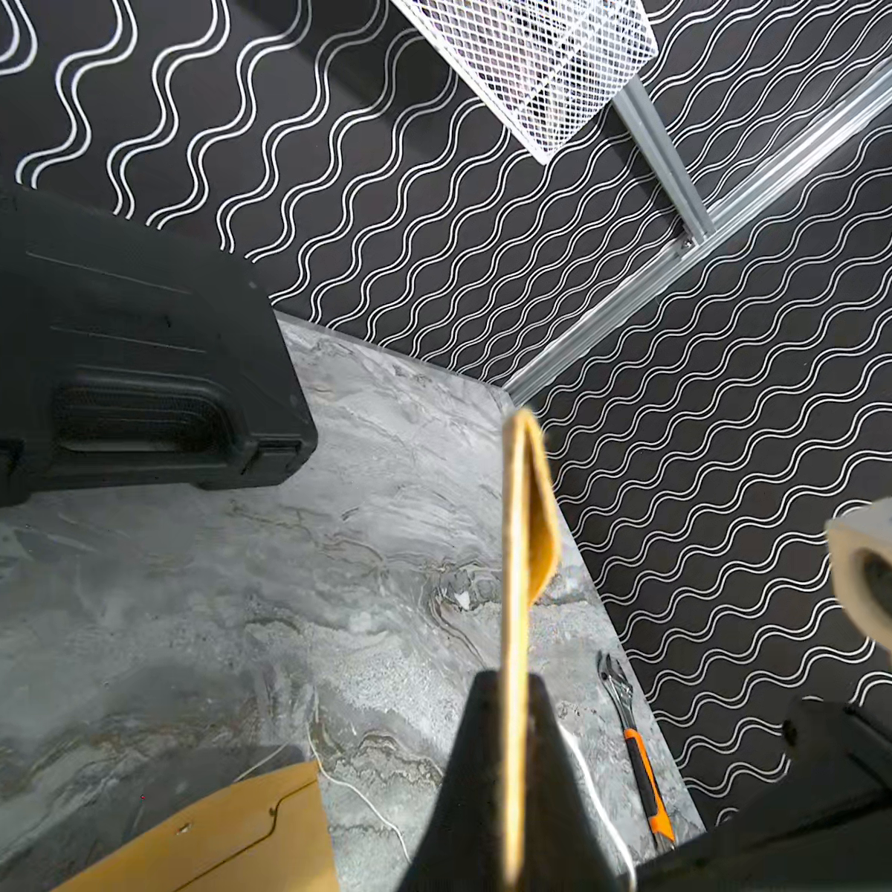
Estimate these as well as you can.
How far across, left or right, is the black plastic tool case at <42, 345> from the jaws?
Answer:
Left: 24.6 centimeters
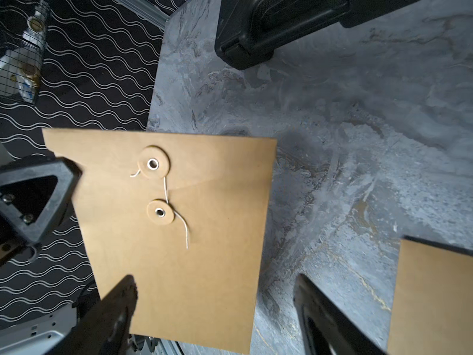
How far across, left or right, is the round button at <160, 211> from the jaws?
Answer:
Left: 4.7 centimeters
